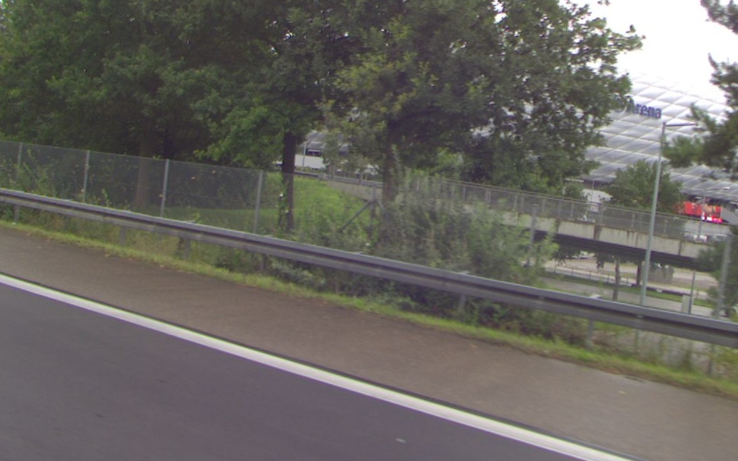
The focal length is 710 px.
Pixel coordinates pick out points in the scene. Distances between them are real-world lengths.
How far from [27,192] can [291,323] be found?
1235cm

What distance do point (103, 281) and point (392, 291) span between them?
4.44 meters

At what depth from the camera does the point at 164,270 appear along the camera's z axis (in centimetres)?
1257

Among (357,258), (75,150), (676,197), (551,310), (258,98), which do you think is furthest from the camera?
(676,197)

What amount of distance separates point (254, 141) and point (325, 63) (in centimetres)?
241

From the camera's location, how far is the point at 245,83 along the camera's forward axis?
1806cm

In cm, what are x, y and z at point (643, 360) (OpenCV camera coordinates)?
(374, 171, 954)

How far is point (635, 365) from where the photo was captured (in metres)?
8.81

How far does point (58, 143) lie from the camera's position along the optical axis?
28989mm

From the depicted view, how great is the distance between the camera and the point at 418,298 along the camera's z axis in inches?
453

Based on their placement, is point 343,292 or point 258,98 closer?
point 343,292

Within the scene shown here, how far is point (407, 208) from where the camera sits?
39.6 feet

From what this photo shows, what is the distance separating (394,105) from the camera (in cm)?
1408

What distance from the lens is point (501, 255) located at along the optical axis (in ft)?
36.0

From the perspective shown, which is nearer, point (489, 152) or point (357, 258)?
point (357, 258)

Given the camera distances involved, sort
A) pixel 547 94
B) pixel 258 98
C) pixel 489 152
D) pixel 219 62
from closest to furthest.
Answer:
pixel 547 94
pixel 489 152
pixel 258 98
pixel 219 62

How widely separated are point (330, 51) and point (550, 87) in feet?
18.4

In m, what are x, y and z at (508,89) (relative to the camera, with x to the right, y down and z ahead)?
(2.61, -2.53, 13.07)

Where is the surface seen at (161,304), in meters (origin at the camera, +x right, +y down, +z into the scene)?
(-2.57, 0.89, 9.14)

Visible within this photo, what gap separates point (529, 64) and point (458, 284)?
5.08 m

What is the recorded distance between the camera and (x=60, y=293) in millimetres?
9007

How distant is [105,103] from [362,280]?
36.5 ft

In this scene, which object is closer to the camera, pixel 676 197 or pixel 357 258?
pixel 357 258
